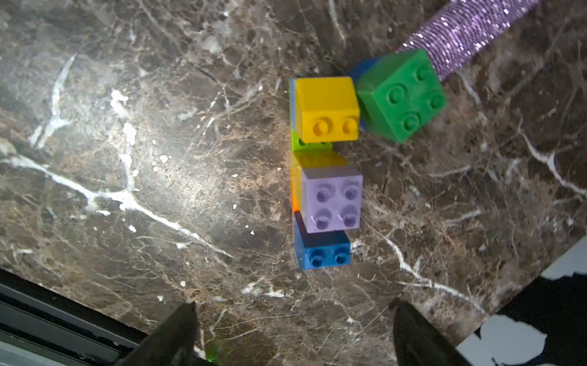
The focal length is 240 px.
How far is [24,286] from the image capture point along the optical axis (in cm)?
21.3

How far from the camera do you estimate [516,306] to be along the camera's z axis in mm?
358

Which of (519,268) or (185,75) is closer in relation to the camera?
(185,75)

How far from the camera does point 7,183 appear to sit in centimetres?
18.1

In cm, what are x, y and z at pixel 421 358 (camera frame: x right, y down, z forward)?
(3.8, 4.9, 7.4)

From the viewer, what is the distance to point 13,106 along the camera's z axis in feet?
0.541

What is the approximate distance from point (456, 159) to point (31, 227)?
0.373 m

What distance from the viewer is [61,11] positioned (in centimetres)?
15.1

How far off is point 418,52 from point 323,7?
0.088 m

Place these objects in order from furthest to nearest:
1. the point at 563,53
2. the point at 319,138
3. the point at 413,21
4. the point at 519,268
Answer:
1. the point at 519,268
2. the point at 563,53
3. the point at 413,21
4. the point at 319,138

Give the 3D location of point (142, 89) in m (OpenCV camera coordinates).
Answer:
(-0.110, -0.064, 0.173)

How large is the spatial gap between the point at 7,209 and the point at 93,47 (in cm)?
14.0

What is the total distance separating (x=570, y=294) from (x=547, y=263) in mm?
77

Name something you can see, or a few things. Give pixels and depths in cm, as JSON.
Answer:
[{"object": "lego fork", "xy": [329, 185], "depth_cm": 13.5}, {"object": "glittery purple microphone", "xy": [492, 12], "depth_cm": 15.4}]

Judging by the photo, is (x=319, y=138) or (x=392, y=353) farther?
(x=392, y=353)

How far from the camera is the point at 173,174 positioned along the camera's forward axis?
0.649 ft

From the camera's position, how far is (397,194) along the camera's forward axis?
0.237m

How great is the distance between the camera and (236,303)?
0.831 feet
